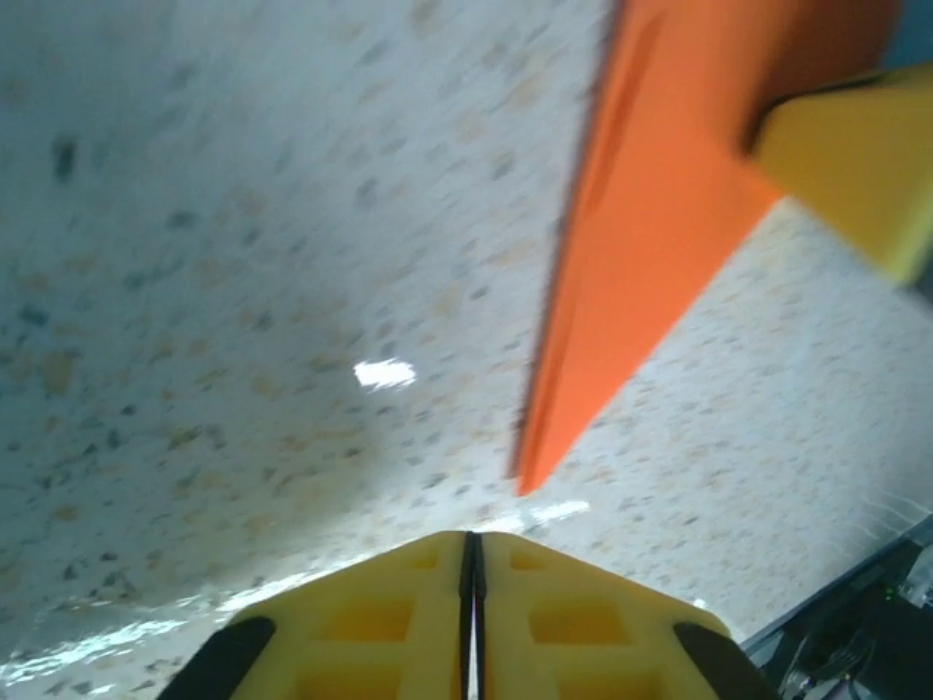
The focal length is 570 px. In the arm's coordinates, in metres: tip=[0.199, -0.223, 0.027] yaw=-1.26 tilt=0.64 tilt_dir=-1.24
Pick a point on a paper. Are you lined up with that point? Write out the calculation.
Paper: at (656, 219)
Going straight down, the gripper lands at: (411, 491)
Gap right in the image ≈ 0.060 m
Gap up in the image ≈ 0.044 m
Image right, in the arm's axes = (cos(yaw), sin(yaw)) = (cos(-1.26), sin(-1.26)) = (0.306, -0.952)
Image up, in the arm's axes = (-sin(yaw), cos(yaw)) = (0.952, 0.306)
Move = gap right × image right + gap up × image up = 0.060 × (0.306, -0.952) + 0.044 × (0.952, 0.306) = (0.060, -0.044) m
Goal = tip + move = (0.199, -0.223) + (0.060, -0.044) = (0.259, -0.267) m
Length of the move = √(0.060² + (-0.044)²) = 0.074 m
Lined up (within 0.02 m)? 0.074 ≥ 0.02, so no
